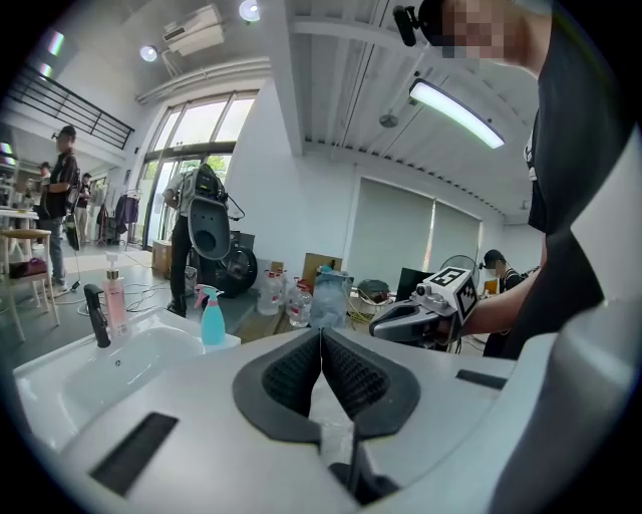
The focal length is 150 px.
ok so point (307,256) and the spray bottle at (213,319), which one is further away from the camera in this shot
Answer: point (307,256)
Tell me the distance from the camera to point (349,178). Report lengths in metres.
Answer: 2.70 meters
Say which is nearer to the lens: point (217,304) or point (344,156).
Answer: point (217,304)
